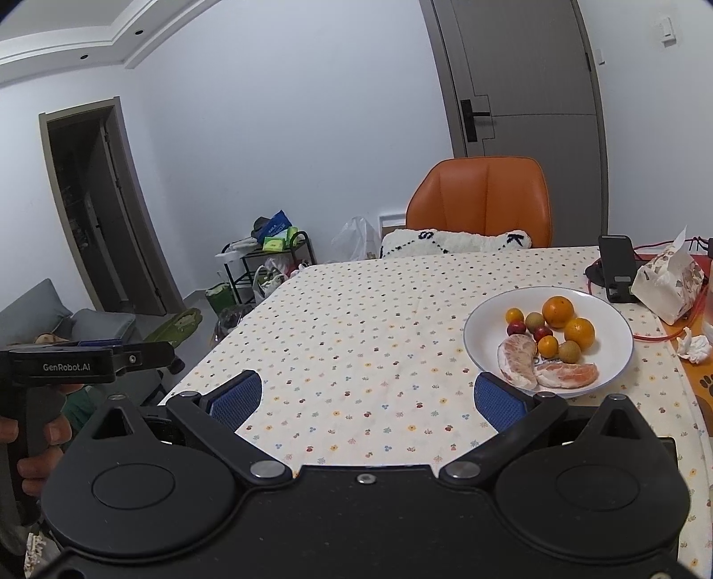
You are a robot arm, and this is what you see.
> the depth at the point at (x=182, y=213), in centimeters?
~242.2 centimeters
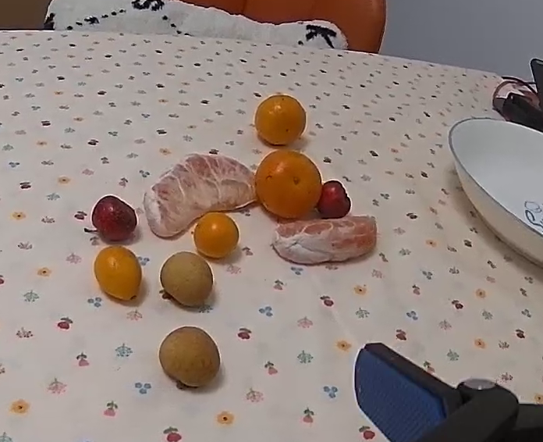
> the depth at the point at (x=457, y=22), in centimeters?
~156.4 centimeters
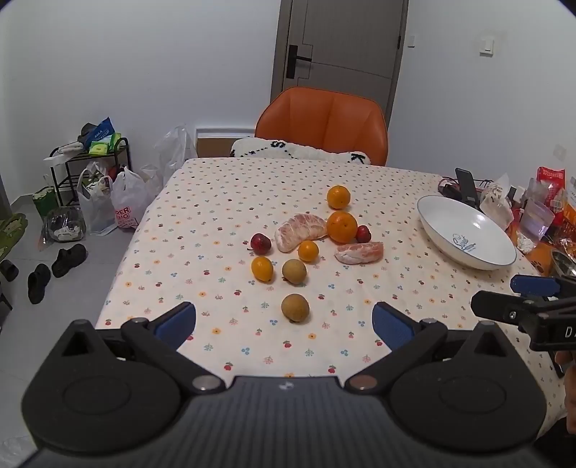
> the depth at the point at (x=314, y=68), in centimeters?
~149.8 centimeters
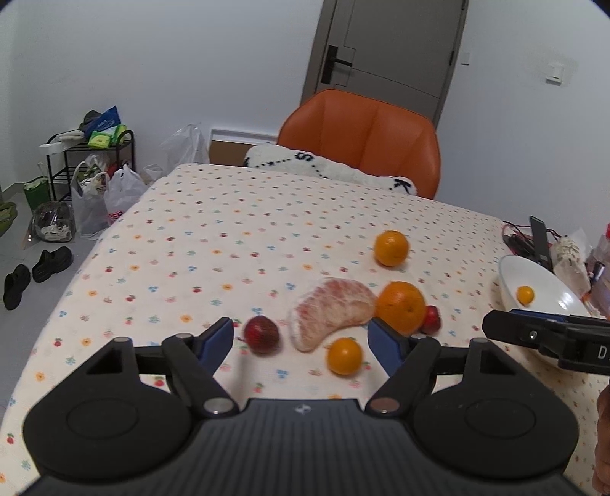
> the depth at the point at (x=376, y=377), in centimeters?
~18.5 centimeters
